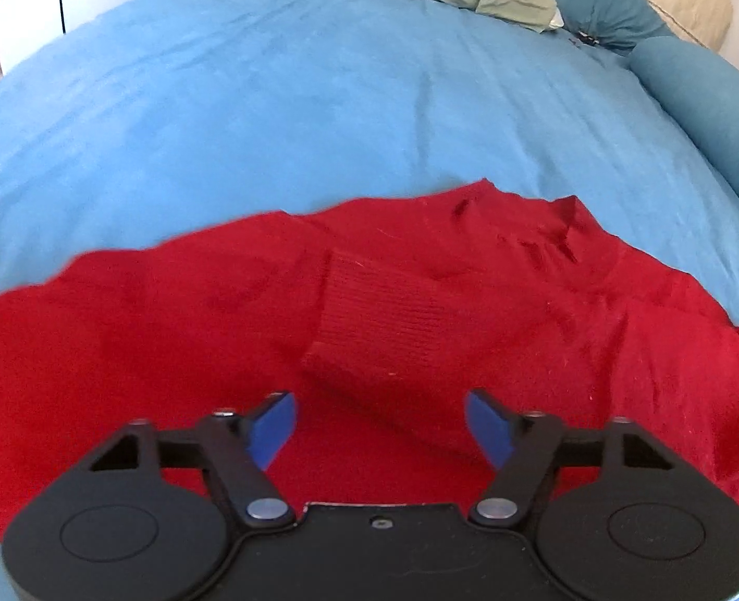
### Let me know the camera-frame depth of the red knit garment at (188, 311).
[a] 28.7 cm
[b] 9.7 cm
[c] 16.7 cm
[c]

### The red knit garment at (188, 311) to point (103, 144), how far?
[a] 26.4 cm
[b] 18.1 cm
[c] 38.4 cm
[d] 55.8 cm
[b]

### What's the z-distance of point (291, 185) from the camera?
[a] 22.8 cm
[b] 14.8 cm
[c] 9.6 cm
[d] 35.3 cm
[a]

